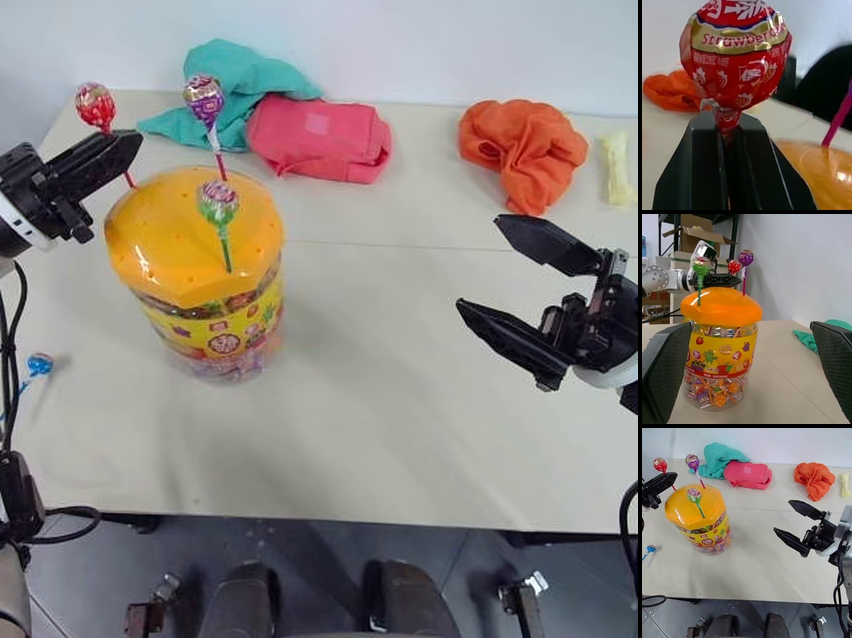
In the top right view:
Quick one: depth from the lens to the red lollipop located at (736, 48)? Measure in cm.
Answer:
I'd estimate 6.8 centimeters.
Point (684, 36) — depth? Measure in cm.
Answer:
I'd estimate 7.5 centimeters.
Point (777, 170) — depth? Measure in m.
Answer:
About 0.068 meters from the camera.
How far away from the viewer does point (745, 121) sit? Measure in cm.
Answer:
That's 8.2 centimeters.
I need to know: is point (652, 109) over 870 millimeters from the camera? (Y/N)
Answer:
N
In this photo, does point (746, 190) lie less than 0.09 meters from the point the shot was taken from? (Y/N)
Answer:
Y
